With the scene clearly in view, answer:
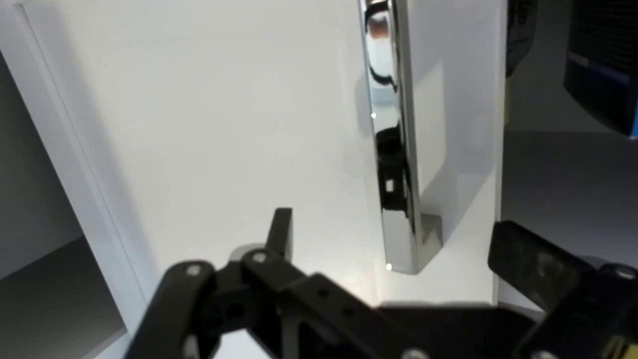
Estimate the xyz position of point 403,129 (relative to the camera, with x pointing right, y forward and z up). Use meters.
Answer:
(0.027, 0.119, 0.017)

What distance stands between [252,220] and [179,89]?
95 mm

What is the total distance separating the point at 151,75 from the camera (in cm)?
23.5

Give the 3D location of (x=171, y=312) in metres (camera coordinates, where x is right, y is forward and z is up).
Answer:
(-0.037, 0.090, -0.033)

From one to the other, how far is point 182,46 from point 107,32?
0.070 m

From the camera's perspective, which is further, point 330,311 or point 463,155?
point 463,155

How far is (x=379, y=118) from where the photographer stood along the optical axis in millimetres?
121

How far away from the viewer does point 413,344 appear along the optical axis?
0.072 m

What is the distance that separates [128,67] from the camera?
0.243 meters

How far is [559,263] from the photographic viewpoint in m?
0.115

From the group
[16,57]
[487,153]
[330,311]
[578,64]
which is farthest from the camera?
[16,57]

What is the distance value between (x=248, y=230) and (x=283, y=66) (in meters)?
0.118

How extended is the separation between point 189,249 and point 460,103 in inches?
9.57

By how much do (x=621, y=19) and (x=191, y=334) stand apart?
0.772ft

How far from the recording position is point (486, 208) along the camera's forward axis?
0.147m

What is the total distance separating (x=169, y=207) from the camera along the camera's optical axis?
289 millimetres

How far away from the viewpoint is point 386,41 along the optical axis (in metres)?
0.111

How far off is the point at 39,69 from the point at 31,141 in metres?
0.093

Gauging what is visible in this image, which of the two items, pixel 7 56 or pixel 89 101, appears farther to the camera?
pixel 7 56

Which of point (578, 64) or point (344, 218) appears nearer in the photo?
point (344, 218)

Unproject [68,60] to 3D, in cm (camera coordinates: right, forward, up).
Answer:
(-19.2, 27.7, 9.1)

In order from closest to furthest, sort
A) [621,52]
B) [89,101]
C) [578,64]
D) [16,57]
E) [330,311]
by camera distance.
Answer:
[330,311]
[621,52]
[578,64]
[89,101]
[16,57]

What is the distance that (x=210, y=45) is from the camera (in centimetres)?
19.9
